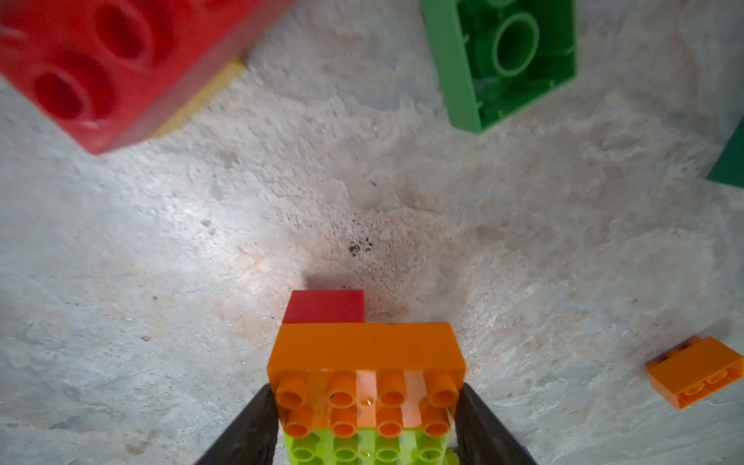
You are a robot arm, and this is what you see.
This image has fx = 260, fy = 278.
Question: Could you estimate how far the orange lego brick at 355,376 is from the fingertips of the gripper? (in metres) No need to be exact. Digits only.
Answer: 0.02

